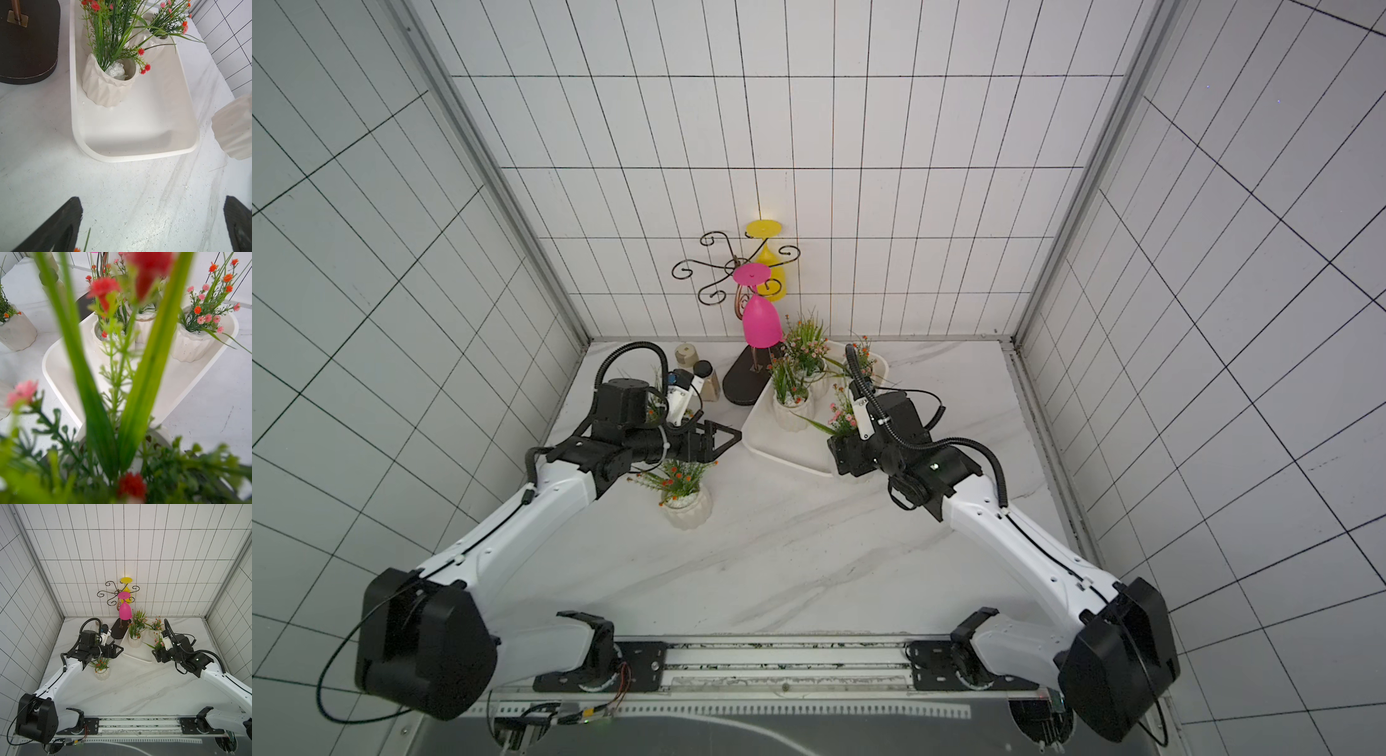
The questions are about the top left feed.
**Question:** is it lined up with the box seen at (x=136, y=156) within 34mm or not
Answer yes or no.
**Answer:** no

**Question:** Tell me the distance between the camera and the box seen at (x=136, y=156).
**Answer:** Around 227mm.

**Question:** With respect to the gripper, is the flower pot seen at (x=237, y=126) located on the left or on the right?
**Answer:** Right.

**Question:** How far ahead of your fingertips is the flower pot seen at (x=237, y=126), counting only the way the gripper faces?
**Answer:** 137mm along the approach axis.

